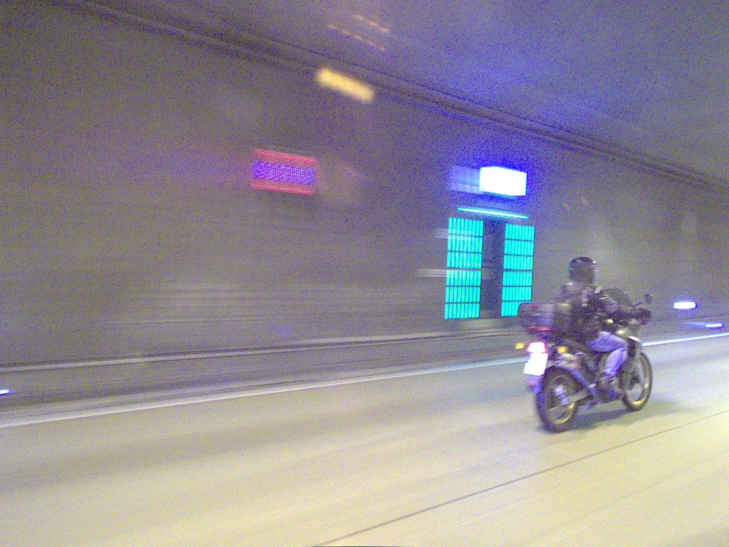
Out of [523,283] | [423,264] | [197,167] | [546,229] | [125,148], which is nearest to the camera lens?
[523,283]

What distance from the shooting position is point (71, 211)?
602 cm

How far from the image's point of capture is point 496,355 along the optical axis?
379 cm

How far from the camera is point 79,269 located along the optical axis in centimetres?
607

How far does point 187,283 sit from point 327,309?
96.5 inches

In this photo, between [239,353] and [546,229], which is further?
[546,229]

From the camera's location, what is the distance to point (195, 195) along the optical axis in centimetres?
686

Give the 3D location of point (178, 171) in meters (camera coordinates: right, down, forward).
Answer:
(-2.78, -1.47, 6.70)

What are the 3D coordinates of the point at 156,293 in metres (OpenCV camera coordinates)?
(-3.06, 0.29, 6.59)

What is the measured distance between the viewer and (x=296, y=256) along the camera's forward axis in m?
7.75

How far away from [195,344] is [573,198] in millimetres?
10223

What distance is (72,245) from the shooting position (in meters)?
6.04

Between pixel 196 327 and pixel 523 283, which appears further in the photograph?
pixel 196 327

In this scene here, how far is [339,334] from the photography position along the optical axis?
8367 mm

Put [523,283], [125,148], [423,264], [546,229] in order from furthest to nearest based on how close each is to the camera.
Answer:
[546,229] > [423,264] > [125,148] > [523,283]

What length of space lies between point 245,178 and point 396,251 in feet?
10.7

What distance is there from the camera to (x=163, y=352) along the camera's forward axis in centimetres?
670

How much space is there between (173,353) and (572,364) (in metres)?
5.39

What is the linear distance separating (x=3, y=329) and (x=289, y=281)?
12.9ft

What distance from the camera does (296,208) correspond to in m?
7.66

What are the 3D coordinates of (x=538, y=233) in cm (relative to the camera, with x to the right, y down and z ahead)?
(441, -98, 1143)

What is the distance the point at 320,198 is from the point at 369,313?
2.31 m
